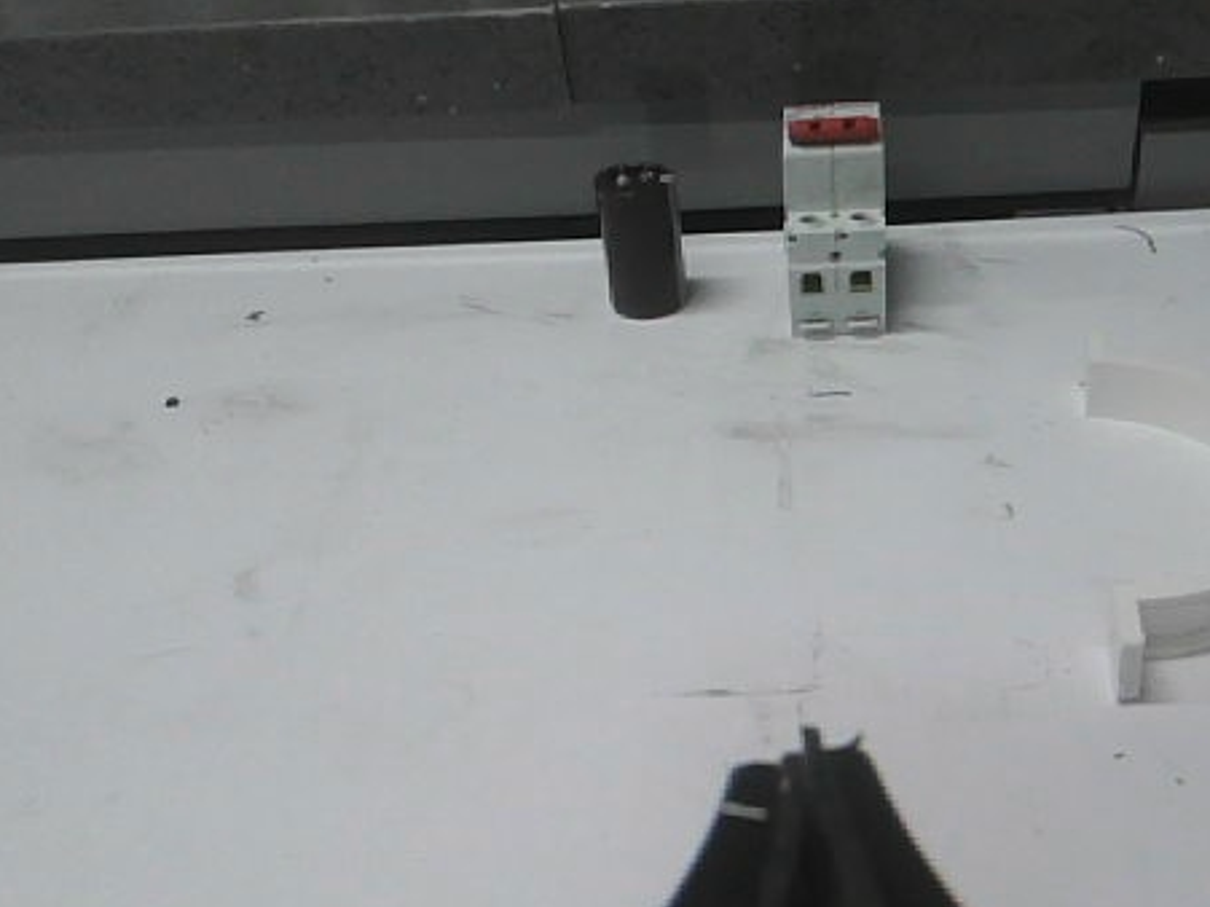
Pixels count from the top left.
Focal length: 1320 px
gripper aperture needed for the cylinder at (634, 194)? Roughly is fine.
3cm
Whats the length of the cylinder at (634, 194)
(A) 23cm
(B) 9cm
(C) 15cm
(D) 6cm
(D) 6cm
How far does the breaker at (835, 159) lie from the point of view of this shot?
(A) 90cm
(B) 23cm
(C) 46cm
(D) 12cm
(C) 46cm
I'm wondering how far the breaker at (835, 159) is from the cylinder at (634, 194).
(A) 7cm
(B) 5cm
(A) 7cm
